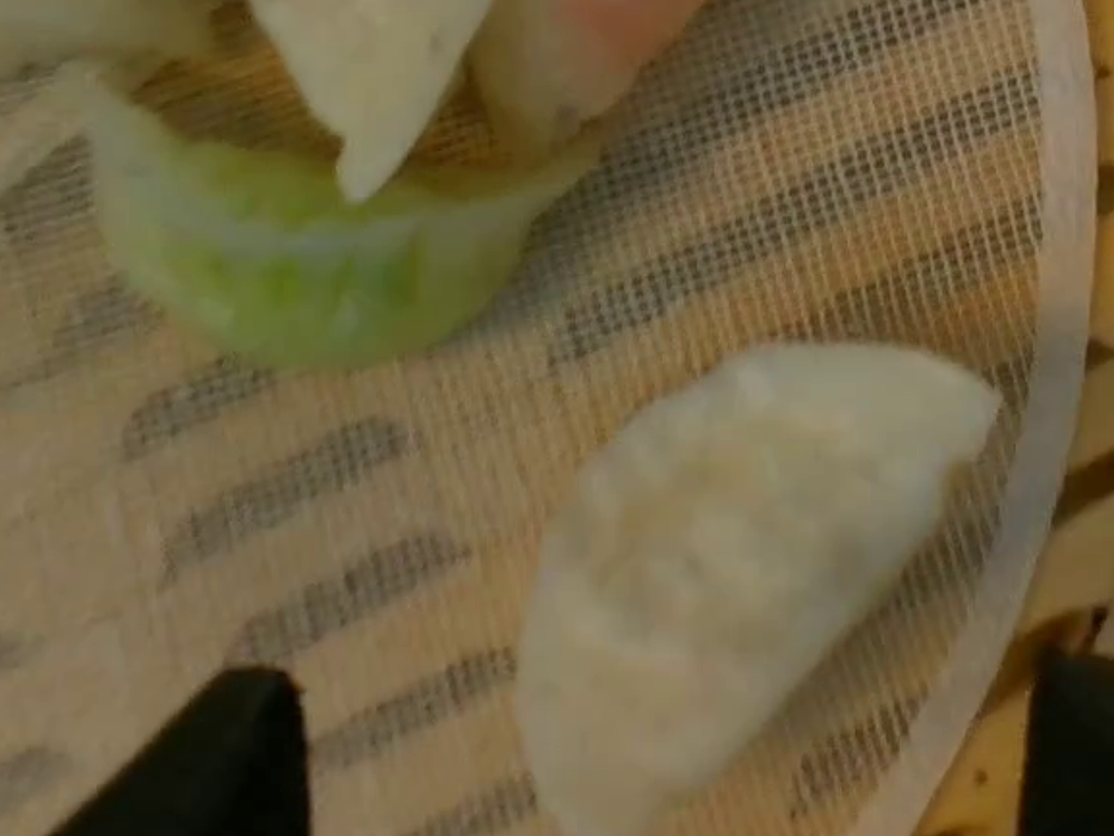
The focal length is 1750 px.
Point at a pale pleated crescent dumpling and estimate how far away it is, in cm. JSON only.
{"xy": [717, 578], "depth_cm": 19.3}
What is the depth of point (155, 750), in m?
0.102
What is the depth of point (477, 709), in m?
0.202
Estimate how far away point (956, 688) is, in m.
0.191
